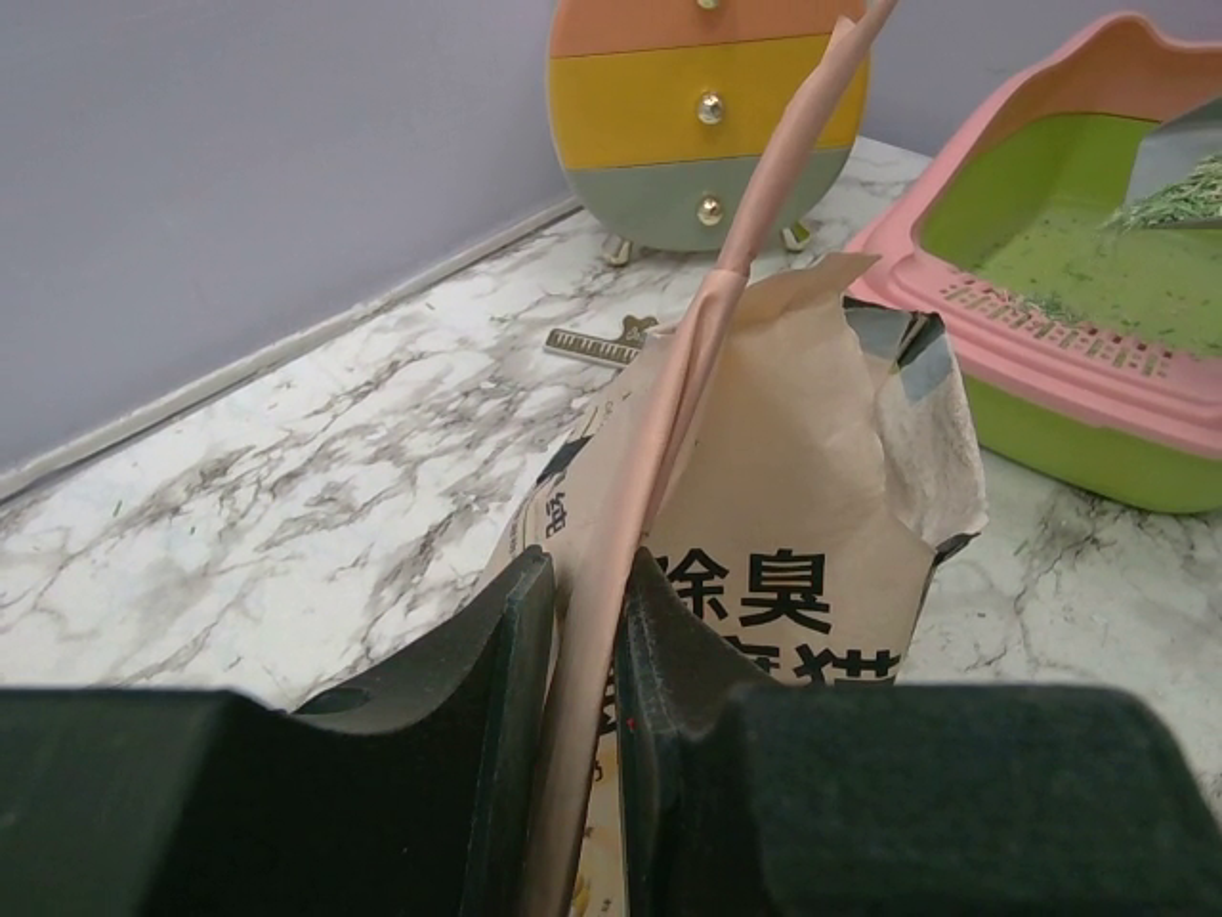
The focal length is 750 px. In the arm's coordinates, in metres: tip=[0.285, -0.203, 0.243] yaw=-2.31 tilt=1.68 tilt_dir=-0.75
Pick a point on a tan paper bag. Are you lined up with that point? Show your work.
Tan paper bag: at (783, 444)
Going straight down, the gripper lands at: (581, 561)
Offset right in the image ≈ 0.045 m
Offset up in the image ≈ 0.028 m
Image right, in the arm's axes = (cos(yaw), sin(yaw)) = (cos(-2.31), sin(-2.31)) = (-0.674, -0.739)
Image up, in the arm's axes = (-sin(yaw), cos(yaw)) = (0.739, -0.674)
Move = offset right × image right + offset up × image up = 0.045 × (-0.674, -0.739) + 0.028 × (0.739, -0.674) = (-0.010, -0.052) m
Goal = tip + move = (0.285, -0.203) + (-0.010, -0.052) = (0.275, -0.255) m
Distance to move = √((-0.010)² + (-0.052)²) = 0.053 m
Lined up (within 0.02 m)? 0.053 ≥ 0.02, so no
